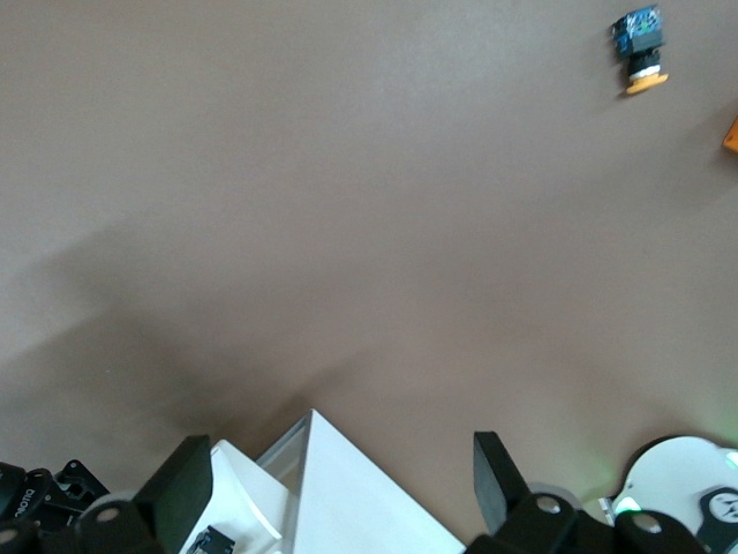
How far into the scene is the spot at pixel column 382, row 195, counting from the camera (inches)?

20 in

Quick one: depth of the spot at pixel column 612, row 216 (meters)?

0.53 m

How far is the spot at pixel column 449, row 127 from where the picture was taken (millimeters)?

499 mm

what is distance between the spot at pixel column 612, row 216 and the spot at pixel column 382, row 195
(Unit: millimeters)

279 mm

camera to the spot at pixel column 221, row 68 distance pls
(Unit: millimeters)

472 mm

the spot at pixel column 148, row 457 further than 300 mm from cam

Yes

